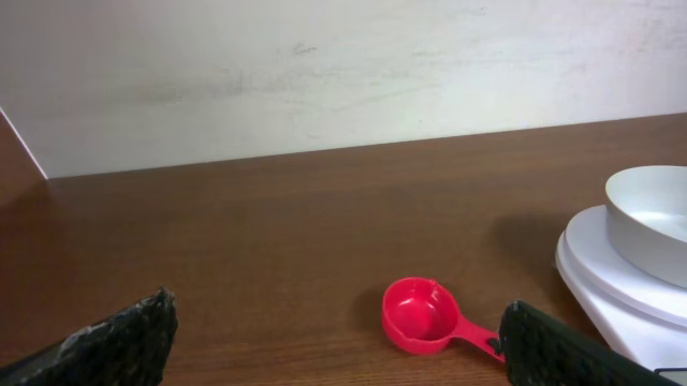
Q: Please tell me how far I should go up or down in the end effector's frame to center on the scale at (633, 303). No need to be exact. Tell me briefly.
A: The gripper should go 110 mm down.
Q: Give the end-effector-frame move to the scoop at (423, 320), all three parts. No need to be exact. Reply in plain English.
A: 65 mm right, 147 mm down and 140 mm forward in the hand's frame.
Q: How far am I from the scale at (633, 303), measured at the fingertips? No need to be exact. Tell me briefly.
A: 266 mm.
